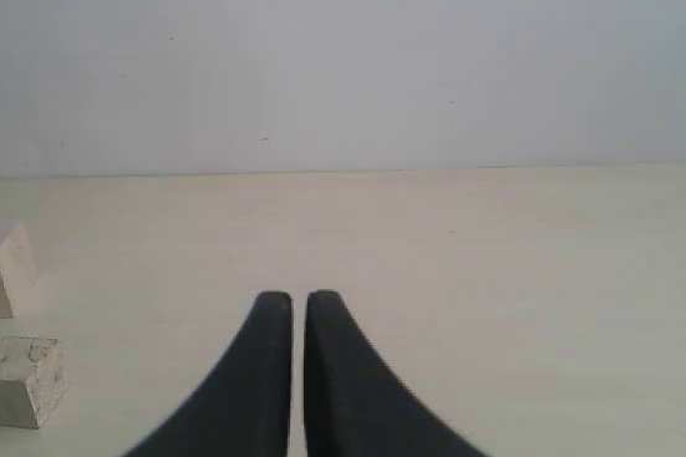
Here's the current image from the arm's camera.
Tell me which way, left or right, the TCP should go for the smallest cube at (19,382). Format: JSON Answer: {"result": "left"}
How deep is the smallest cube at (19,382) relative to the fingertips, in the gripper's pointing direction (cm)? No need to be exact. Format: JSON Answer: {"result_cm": 20}
